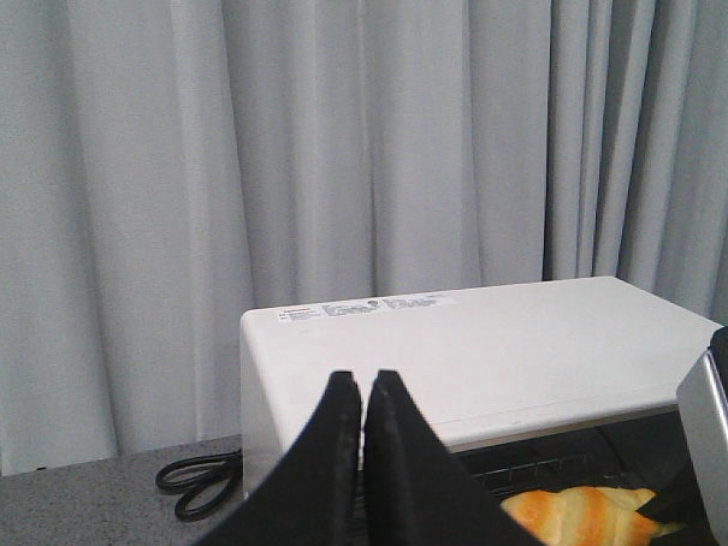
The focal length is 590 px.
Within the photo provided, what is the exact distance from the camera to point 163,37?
54.2 cm

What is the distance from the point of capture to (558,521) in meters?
0.334

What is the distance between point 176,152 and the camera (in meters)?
0.574

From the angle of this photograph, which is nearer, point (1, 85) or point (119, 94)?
point (1, 85)

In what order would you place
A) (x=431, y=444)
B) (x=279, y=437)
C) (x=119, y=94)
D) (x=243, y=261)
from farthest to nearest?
1. (x=243, y=261)
2. (x=119, y=94)
3. (x=279, y=437)
4. (x=431, y=444)

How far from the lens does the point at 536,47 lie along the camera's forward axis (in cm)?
68.7

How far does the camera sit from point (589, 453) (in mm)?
507

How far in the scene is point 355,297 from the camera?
699 millimetres

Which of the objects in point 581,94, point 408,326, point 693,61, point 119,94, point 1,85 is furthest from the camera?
point 693,61

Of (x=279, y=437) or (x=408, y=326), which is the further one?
(x=408, y=326)

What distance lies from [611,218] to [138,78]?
0.614 meters

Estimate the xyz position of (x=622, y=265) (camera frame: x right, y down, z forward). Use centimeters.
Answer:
(37.5, -1.2, 86.5)

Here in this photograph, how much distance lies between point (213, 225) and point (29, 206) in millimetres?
159

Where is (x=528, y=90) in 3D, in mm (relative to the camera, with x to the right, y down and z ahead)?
(197, -218, 704)

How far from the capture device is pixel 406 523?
0.219 ft

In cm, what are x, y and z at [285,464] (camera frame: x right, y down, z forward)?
(-1.0, 2.5, 7.9)

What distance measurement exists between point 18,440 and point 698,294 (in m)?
0.896

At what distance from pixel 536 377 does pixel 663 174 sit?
559mm

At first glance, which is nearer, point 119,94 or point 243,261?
point 119,94

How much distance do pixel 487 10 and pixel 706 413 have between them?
57.9 cm

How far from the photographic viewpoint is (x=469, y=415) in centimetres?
33.1

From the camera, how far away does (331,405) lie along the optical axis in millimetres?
95

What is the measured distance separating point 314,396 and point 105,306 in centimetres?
34.8
